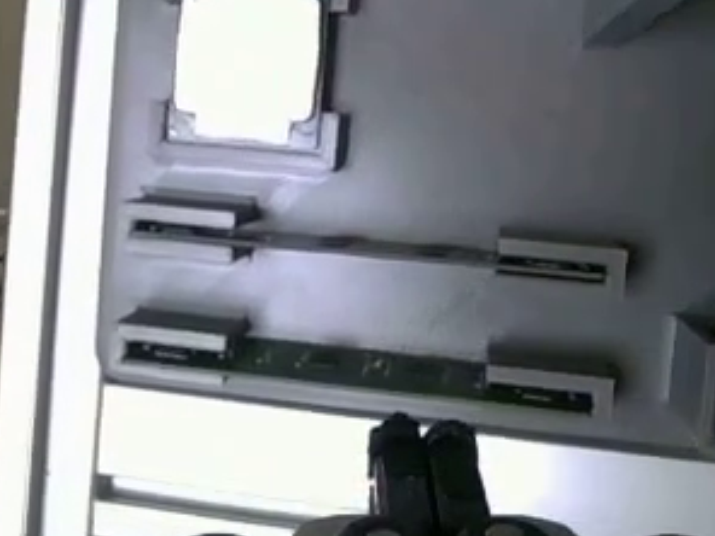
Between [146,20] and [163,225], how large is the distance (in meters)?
0.07

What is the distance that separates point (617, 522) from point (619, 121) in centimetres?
12.4

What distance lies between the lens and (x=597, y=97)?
0.905 ft

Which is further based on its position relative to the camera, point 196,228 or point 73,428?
point 73,428

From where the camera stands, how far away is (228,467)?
312 mm

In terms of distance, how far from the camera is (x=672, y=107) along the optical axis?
0.897 feet

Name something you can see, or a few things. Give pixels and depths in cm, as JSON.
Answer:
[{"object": "square processor chip", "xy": [250, 63], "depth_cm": 27.5}, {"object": "grey tray", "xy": [450, 129], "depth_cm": 28.3}, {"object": "ram", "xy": [365, 368], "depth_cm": 28.1}]

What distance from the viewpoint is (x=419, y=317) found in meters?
0.29

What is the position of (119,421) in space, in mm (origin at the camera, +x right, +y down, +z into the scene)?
(-78, 50, 314)

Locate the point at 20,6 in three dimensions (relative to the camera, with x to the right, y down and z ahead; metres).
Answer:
(-0.422, -0.329, 1.163)

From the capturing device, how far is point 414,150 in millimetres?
285

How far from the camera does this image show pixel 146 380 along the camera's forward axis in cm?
31.2

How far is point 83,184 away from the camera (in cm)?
31.1

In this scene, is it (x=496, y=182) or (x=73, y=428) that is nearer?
(x=496, y=182)

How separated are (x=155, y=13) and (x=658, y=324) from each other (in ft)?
0.59

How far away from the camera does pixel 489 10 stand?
0.28 metres

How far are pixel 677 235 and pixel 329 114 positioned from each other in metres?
0.11
